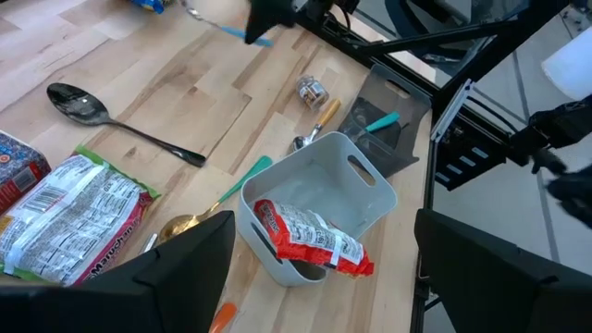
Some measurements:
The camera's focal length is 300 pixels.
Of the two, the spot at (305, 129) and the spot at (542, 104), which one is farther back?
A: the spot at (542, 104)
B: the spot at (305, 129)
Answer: A
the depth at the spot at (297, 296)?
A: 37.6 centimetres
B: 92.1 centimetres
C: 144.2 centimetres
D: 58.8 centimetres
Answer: A
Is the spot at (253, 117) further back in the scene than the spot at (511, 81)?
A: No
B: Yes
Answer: A
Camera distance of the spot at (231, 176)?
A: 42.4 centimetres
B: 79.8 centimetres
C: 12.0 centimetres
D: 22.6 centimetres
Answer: A
